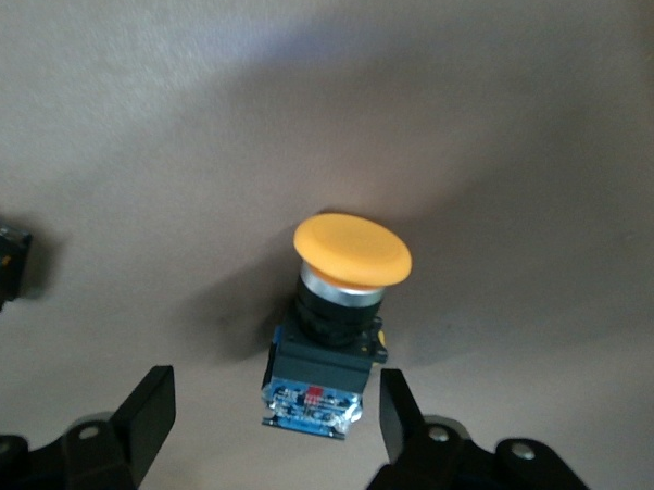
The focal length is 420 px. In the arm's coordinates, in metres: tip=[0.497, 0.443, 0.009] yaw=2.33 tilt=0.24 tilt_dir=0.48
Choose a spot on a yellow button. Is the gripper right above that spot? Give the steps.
Yellow button: pixel (348, 250)
Spot straight below the gripper: (281, 383)
Error right in the image ~ 0.024 m
Error up in the image ~ 0.061 m
Image right, in the arm's axes = (cos(yaw), sin(yaw)) = (cos(2.33), sin(2.33)) = (-0.688, 0.725)
Image up, in the arm's axes = (-sin(yaw), cos(yaw)) = (-0.725, -0.688)
Move = error right * image right + error up * image up = 0.024 * (-0.688, 0.725) + 0.061 * (-0.725, -0.688) = (-0.061, -0.025) m
Goal = tip + move = (0.497, 0.443) + (-0.061, -0.025) = (0.436, 0.418) m
Distance to move = sqrt((-0.061)**2 + (-0.025)**2) = 0.066 m
Lined up (within 0.02 m)? 0.066 >= 0.02, so no
